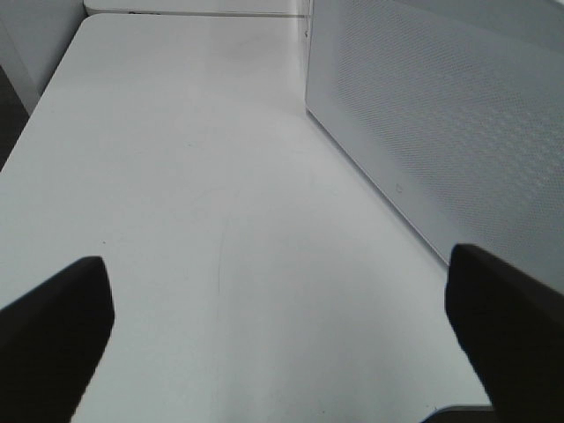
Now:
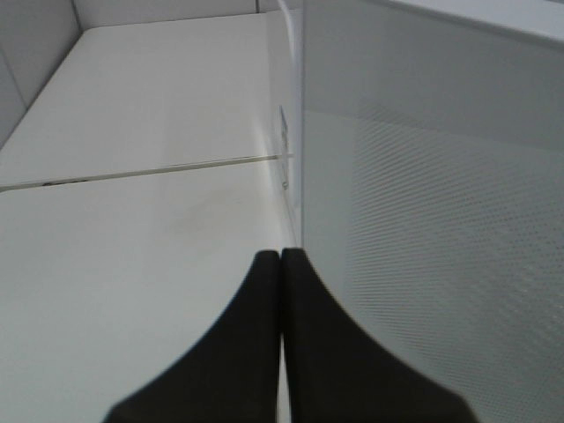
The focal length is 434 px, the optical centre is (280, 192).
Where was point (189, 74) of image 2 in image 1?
out of view
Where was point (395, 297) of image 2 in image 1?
[352, 83]
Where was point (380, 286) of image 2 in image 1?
[346, 78]
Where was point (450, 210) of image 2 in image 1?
[380, 21]
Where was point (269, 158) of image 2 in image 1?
[298, 16]
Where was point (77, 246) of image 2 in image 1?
[158, 56]
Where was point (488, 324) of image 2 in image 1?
[388, 85]
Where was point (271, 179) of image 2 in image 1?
[299, 31]
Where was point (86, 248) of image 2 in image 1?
[164, 58]
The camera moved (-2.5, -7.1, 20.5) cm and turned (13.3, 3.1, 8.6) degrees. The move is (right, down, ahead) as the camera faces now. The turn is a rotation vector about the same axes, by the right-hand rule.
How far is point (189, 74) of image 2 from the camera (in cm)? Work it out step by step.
In image 1: out of view, so can't triangulate
Depth by eye: about 79.2 cm
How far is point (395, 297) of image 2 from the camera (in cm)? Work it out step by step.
In image 1: (352, 83)
Lens distortion: small
Without the rotation = (352, 83) rotated by (-13.3, -3.1, -8.6) degrees = (317, 179)
Disparity in y = 179 - 297 = -118 px
Pixels from centre = 179 - 192 = -13 px
Depth = (focal length * move down - pixels from centre * move ahead) / disparity = (434 * (-7.1) - (-13) * 20.5) / (-118) = (-3081.4 - (-266.5)) / (-118) = -2814.9 / (-118) = 23.9 cm
